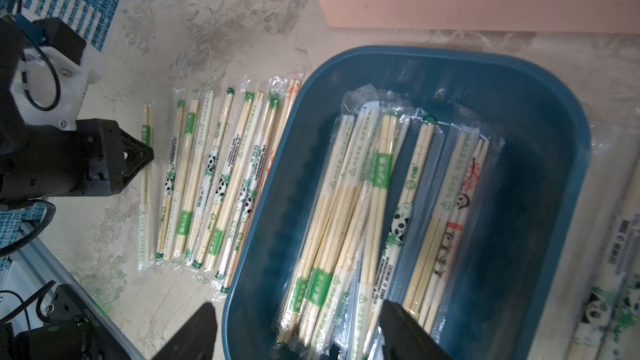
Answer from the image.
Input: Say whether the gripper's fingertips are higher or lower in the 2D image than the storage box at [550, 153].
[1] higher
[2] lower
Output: 2
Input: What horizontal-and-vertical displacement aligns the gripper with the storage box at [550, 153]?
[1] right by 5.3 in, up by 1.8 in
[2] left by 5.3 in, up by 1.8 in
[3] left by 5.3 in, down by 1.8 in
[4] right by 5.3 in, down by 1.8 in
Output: 1
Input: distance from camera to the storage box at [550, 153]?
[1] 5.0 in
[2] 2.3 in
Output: 1
